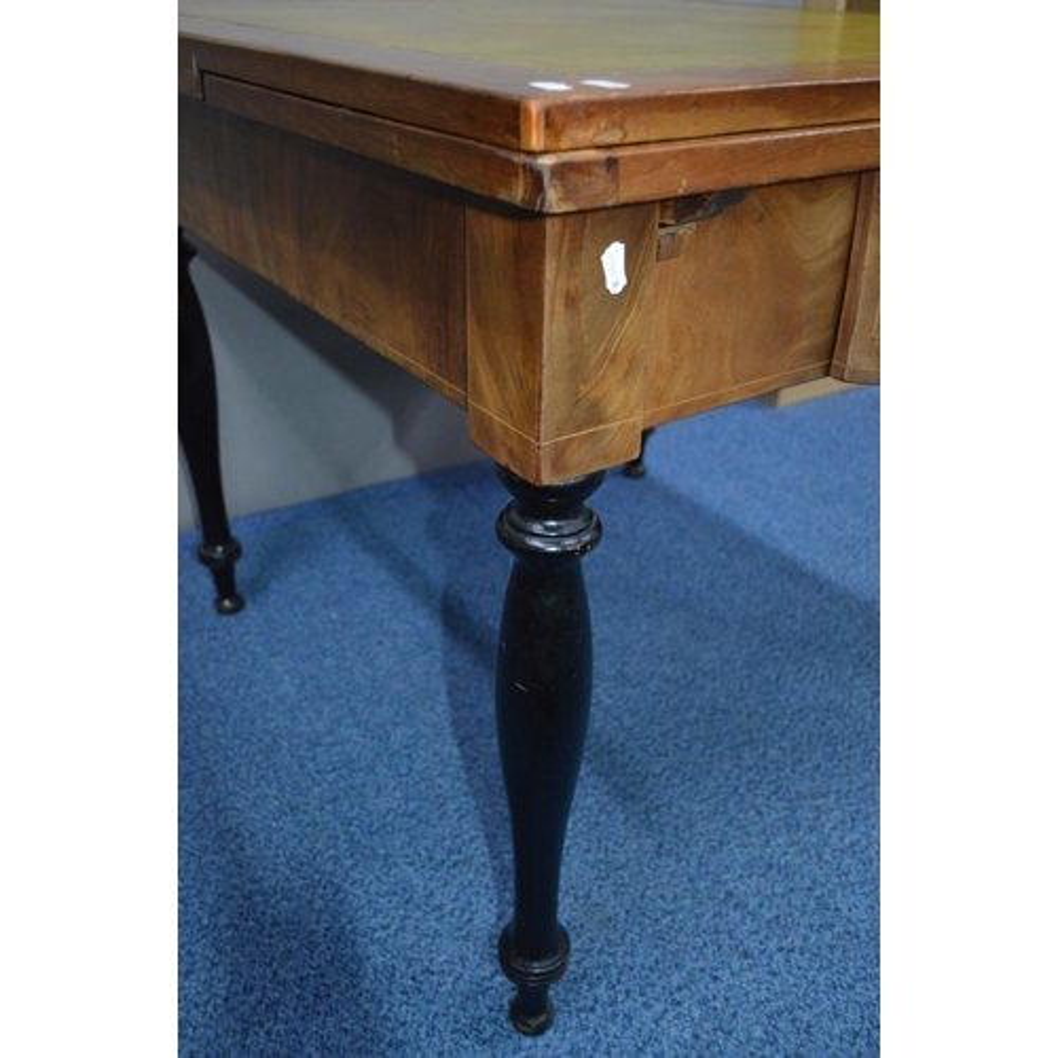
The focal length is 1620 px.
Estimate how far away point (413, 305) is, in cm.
142.8
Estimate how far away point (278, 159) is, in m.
1.586
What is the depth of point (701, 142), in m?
1.215
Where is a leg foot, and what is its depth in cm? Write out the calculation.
Location: (542, 720)
Endpoints: (530, 1033), (551, 487)
Size in the image = sqrt((551 - 530)^2 + (1033 - 487)^2) = 546 px
Real size ≈ 50.0 cm
Depth = focal length * real size / size in the image = 1620 * 50.0 / 546 = 148.4 cm
